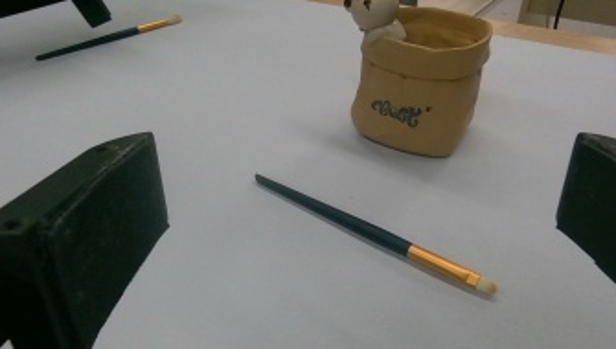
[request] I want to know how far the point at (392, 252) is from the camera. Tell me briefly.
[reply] The estimated depth of the point at (392, 252) from the camera is 20.5 cm.
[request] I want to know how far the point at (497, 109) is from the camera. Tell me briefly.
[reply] The estimated depth of the point at (497, 109) from the camera is 29.6 cm.
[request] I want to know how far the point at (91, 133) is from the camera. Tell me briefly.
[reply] The estimated depth of the point at (91, 133) from the camera is 32.2 cm.
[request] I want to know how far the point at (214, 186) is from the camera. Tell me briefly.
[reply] The estimated depth of the point at (214, 186) from the camera is 26.0 cm.
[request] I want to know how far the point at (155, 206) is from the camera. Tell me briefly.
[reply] The estimated depth of the point at (155, 206) from the camera is 8.6 cm.
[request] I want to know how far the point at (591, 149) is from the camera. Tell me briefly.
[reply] The estimated depth of the point at (591, 149) from the camera is 7.8 cm.
